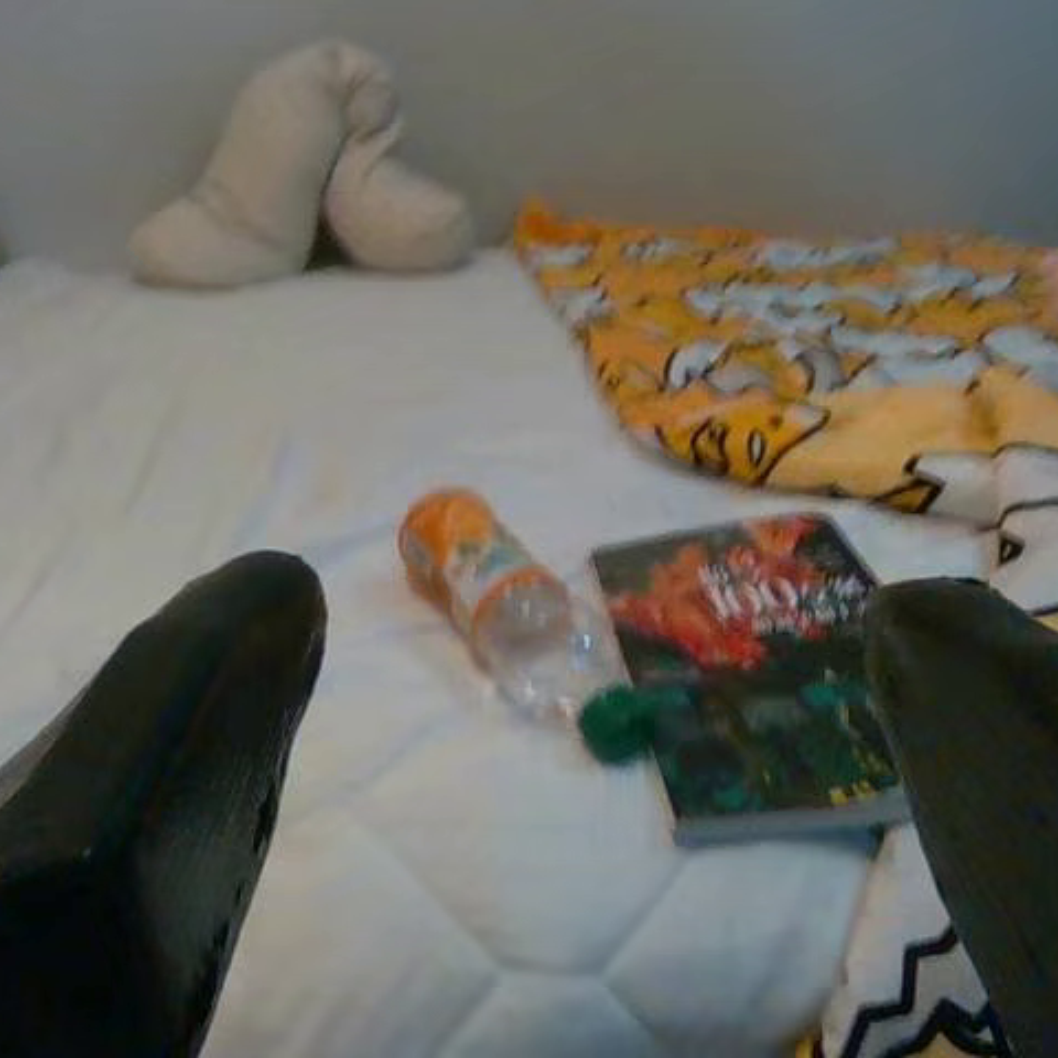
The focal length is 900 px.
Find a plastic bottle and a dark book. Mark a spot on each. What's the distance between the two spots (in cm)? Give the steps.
Plastic bottle: pixel (541, 640), depth ≈ 43.0 cm
Dark book: pixel (737, 616), depth ≈ 45.8 cm
Gap across the image ≈ 10.1 cm
Depth gap = 45.8 - 43.0 = 2.8 cm
Total distance = √(gap across the image² + depth gap²) = √(10.1² + 2.8²) = 10.5 cm
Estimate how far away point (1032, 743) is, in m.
0.071
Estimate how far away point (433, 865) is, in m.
0.352
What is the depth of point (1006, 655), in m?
0.080
